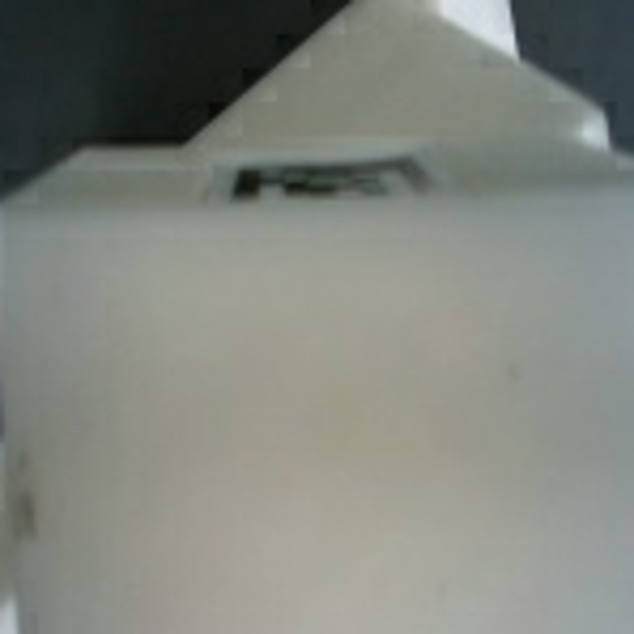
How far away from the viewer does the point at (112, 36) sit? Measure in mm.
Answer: Roughly 220 millimeters.
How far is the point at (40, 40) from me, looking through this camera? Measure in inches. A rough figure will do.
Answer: It's 9 inches away.
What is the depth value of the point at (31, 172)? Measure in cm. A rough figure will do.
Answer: Roughly 22 centimeters from the viewpoint.
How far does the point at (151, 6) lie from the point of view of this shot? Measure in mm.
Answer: 221 millimeters from the camera.
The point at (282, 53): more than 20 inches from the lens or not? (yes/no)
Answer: No.
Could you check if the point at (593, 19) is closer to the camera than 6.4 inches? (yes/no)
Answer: No.
